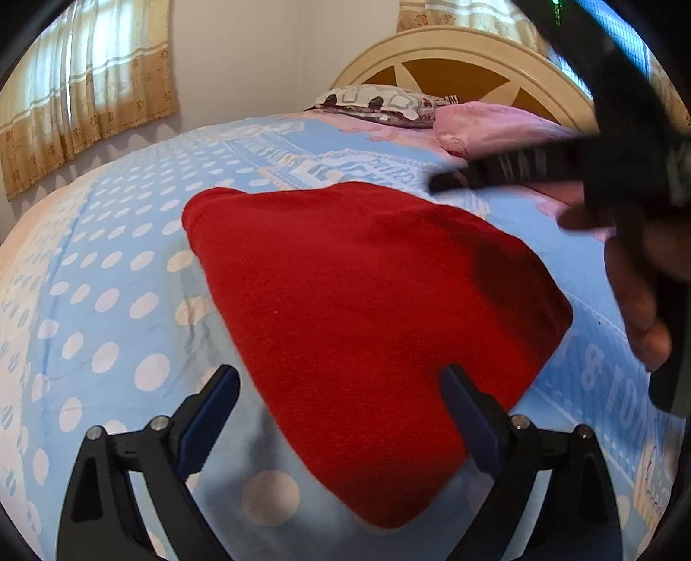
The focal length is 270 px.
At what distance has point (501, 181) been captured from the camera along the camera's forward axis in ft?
0.254

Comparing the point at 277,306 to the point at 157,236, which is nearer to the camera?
the point at 277,306

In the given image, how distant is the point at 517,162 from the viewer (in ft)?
0.218

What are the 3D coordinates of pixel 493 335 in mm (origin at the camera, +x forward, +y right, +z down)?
(137, 93, 24)

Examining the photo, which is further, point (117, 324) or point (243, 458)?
point (117, 324)

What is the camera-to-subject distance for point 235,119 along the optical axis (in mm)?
1511

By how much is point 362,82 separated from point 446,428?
1.567 metres

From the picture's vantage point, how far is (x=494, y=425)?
65 mm

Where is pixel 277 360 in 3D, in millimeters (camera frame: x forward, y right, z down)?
(117, -28, 30)

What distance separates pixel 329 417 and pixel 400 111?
933 mm

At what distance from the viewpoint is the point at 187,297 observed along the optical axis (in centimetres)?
18.3

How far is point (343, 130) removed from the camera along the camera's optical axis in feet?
2.089

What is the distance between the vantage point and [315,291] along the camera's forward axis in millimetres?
146

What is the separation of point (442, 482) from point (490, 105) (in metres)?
0.757

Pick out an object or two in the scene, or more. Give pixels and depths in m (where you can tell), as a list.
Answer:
- pink pillow [488,124]: 0.445 m
- red garment [367,328]: 0.134 m
- cream headboard [466,55]
- blue dotted bedspread [108,267]
- patterned pillow [375,104]: 0.781 m

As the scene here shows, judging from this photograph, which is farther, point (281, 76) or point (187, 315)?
point (281, 76)

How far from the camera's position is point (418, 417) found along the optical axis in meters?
0.103

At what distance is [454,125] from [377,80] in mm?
877
